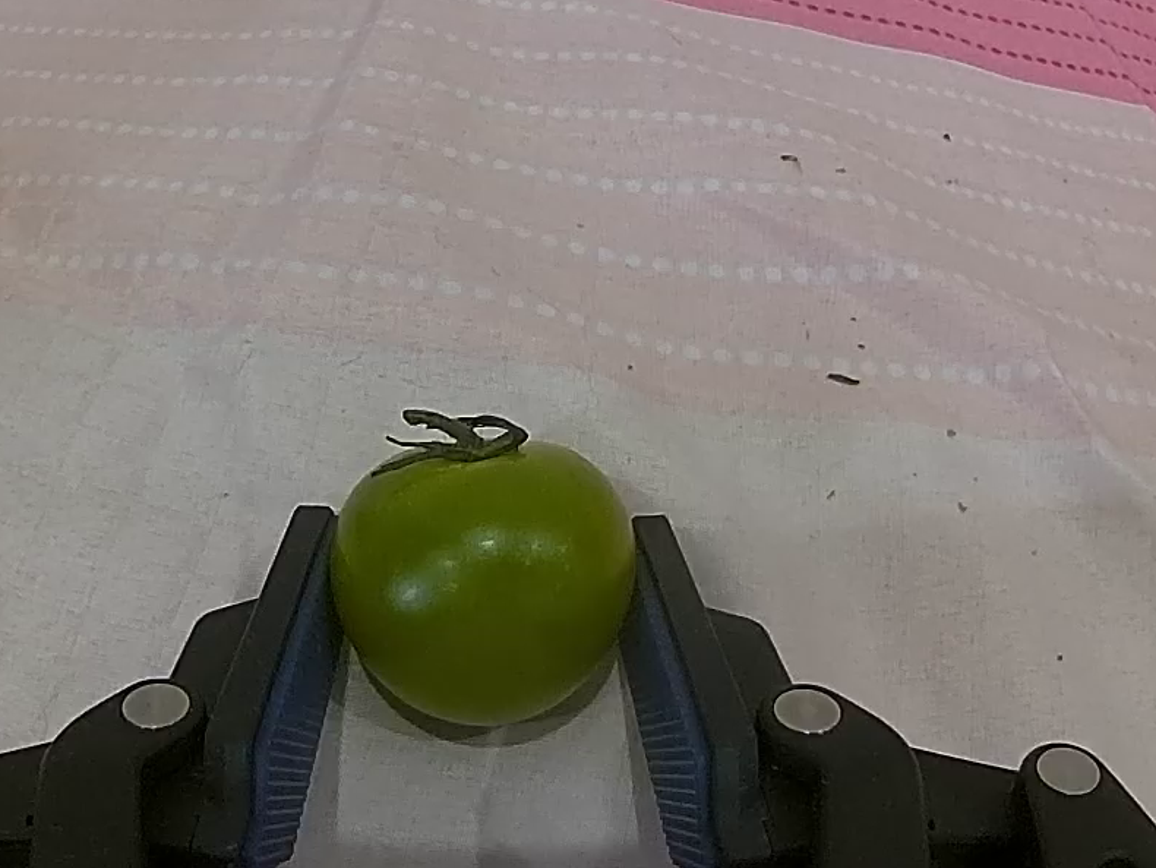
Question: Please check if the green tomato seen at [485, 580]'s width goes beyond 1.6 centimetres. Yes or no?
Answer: Yes

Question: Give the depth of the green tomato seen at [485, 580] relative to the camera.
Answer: Approx. 0.097 metres

